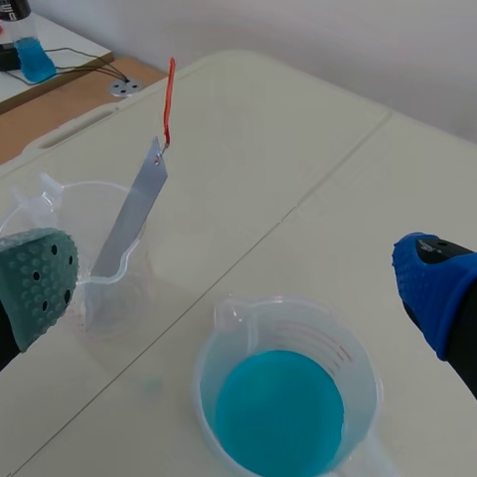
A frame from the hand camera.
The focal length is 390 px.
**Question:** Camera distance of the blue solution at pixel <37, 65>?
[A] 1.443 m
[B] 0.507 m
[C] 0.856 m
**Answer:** C

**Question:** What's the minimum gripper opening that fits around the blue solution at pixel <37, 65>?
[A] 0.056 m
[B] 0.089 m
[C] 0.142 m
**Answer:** A

